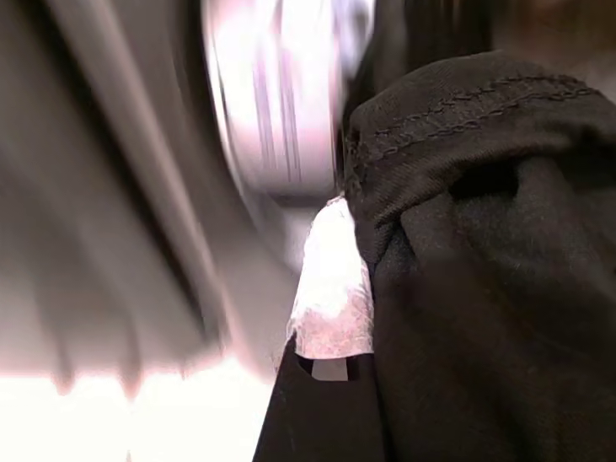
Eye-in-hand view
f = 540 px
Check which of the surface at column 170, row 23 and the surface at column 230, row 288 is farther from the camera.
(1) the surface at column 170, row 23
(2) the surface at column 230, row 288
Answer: 2
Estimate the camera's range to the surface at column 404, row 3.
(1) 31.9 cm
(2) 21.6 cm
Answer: 2
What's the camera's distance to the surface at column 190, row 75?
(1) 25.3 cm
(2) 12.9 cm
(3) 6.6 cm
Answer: 1
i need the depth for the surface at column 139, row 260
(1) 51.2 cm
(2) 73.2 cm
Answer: 1
